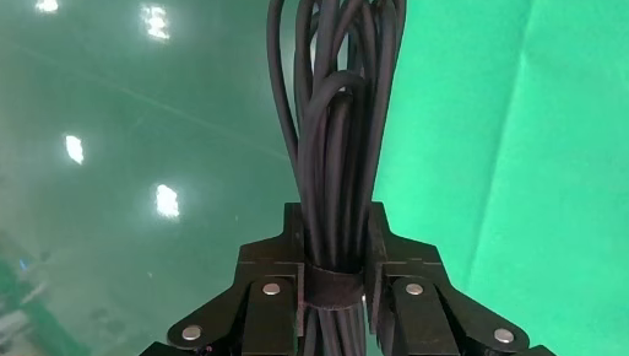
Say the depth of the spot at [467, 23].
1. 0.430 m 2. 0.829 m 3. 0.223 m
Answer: 1
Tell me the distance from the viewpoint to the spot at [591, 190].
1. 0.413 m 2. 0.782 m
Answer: 1
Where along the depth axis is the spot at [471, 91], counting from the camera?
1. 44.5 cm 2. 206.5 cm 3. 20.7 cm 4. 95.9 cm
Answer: 1
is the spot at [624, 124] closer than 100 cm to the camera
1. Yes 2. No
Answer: 1
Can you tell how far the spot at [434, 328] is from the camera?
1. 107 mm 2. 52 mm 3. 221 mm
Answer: 1
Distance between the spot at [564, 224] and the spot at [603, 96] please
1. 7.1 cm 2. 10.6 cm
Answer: 2
